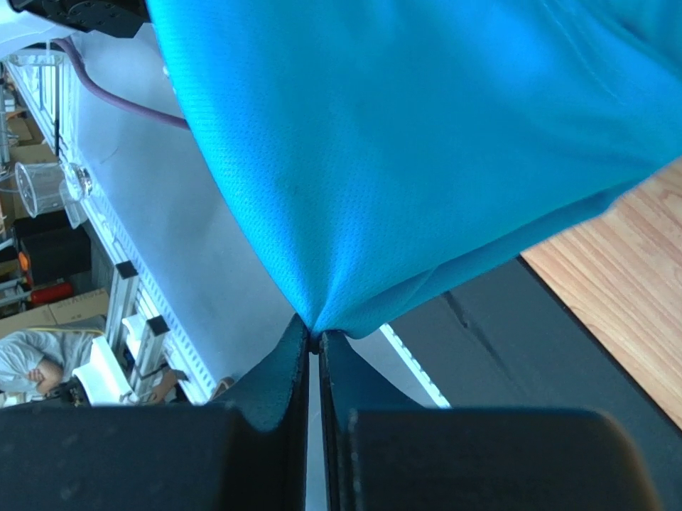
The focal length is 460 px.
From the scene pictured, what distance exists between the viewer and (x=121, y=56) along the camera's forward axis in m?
0.562

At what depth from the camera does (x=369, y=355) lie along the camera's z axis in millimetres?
381

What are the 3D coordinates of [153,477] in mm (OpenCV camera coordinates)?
(-12, 15, 30)

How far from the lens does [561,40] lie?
0.186 m

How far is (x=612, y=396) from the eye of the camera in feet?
0.840

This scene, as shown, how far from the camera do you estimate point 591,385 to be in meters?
0.262

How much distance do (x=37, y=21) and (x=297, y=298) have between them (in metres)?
0.346

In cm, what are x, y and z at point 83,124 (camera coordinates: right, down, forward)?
(-42.7, -21.7, 73.5)

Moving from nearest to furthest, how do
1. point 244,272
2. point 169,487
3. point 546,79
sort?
point 169,487, point 546,79, point 244,272

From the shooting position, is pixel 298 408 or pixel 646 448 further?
pixel 646 448

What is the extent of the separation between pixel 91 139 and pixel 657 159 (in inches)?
30.48

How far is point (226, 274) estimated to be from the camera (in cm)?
52.1

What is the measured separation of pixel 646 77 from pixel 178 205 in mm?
497

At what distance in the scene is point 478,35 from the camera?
0.179m

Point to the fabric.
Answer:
(425, 139)

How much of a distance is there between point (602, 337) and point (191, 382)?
1.983 ft

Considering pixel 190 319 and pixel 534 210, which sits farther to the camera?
pixel 190 319

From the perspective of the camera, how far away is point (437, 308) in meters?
0.320
